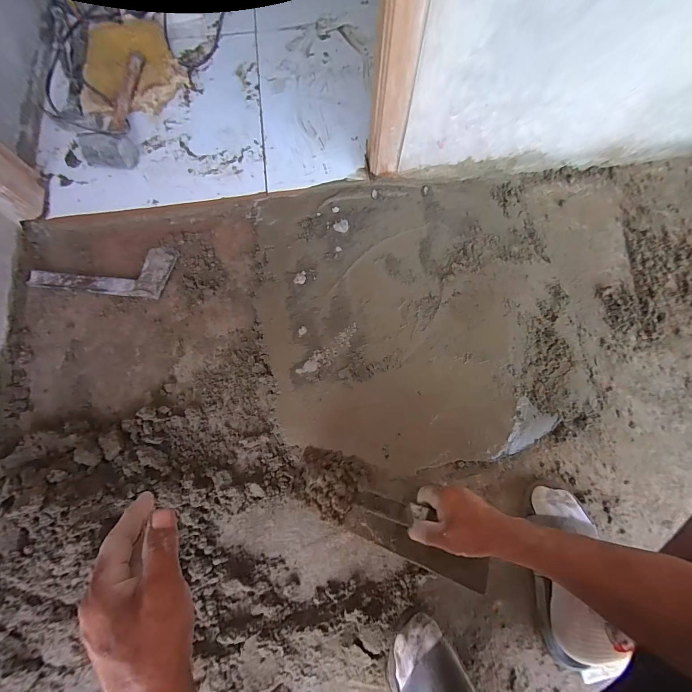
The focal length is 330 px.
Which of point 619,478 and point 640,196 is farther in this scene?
point 640,196

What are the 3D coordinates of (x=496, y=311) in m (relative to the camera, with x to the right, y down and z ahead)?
(0.292, -0.066, 0.636)

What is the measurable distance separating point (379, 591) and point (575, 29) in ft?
3.00

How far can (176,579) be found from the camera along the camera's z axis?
0.802ft

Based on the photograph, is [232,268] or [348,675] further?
[232,268]

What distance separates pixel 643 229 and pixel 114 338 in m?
1.13

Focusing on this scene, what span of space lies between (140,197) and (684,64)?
103.9 centimetres

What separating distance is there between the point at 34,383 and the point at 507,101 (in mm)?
1012

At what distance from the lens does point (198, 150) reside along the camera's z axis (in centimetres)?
72.9

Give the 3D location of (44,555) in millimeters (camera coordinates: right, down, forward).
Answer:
(-442, 307, 480)

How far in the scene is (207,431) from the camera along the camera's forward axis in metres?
0.61

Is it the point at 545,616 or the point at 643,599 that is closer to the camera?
the point at 643,599

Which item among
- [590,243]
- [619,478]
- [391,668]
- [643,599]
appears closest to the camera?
[643,599]

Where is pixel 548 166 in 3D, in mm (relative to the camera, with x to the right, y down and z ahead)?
(456, -403, 737)

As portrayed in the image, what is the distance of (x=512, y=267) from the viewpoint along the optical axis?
2.188 feet

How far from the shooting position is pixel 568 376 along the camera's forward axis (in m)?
0.62

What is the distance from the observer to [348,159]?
2.360ft

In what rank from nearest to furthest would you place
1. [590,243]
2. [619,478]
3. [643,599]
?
[643,599]
[619,478]
[590,243]

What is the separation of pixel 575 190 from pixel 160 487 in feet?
3.39

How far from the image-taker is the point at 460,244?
68.4 centimetres

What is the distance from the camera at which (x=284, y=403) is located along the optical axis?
0.61 meters

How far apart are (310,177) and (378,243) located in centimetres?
20.7

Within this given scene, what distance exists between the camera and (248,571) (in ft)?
1.78
